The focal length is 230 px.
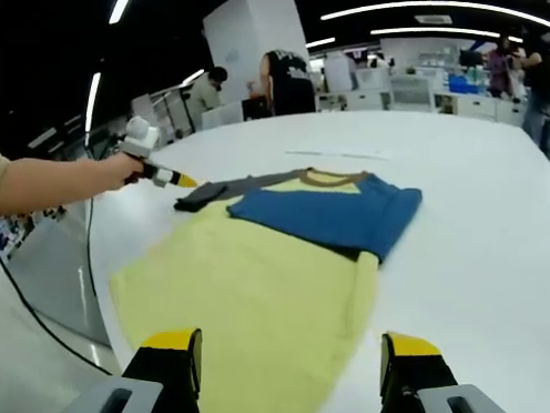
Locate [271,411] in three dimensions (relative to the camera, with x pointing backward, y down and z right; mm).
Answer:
(-120, 144, -4)

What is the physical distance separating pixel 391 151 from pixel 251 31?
3179 mm

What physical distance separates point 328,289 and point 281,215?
0.157 meters

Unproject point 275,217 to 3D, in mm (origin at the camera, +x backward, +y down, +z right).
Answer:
(-348, 16, 1)

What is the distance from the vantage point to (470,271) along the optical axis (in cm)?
16.4

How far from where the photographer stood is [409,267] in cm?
20.3

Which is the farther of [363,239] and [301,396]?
[363,239]

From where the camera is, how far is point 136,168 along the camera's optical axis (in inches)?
15.65

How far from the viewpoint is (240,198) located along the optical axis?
1.430ft

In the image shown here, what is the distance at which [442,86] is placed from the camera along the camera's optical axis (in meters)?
1.586

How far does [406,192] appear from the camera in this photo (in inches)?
11.77

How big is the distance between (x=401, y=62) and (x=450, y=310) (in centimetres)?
635.8

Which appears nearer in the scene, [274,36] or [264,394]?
[264,394]

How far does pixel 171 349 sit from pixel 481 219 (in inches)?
13.55

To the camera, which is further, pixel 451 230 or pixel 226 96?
pixel 226 96

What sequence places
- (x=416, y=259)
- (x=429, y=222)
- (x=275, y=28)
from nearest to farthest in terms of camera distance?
(x=416, y=259) < (x=429, y=222) < (x=275, y=28)

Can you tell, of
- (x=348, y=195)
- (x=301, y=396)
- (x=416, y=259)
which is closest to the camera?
(x=301, y=396)

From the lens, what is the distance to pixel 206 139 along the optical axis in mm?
1315

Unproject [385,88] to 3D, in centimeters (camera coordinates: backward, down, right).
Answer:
(-197.2, -121.3, 109.4)

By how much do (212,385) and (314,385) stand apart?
85 millimetres

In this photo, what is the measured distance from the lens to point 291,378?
0.464 feet

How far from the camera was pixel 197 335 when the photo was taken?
9.2 cm
